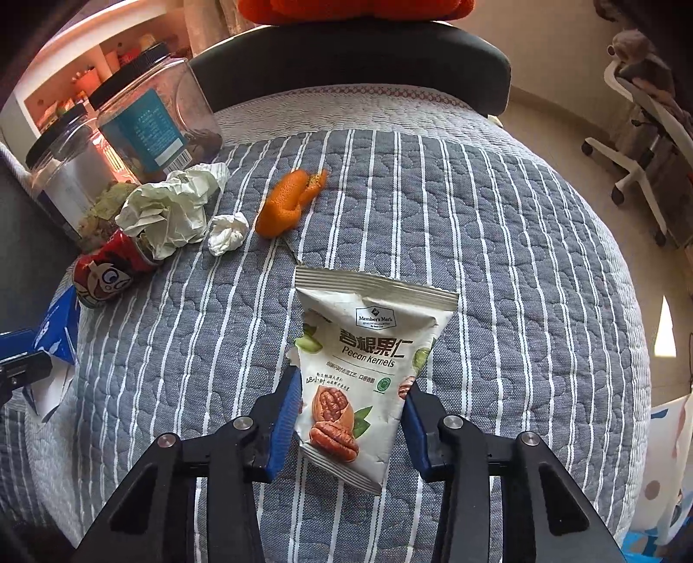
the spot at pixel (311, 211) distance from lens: 8 in
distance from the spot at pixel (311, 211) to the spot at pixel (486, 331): 6 in
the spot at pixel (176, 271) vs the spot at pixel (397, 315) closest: the spot at pixel (397, 315)
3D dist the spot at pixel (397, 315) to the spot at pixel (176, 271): 7 in
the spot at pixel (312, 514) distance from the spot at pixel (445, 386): 4 in
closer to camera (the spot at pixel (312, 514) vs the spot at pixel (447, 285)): the spot at pixel (312, 514)
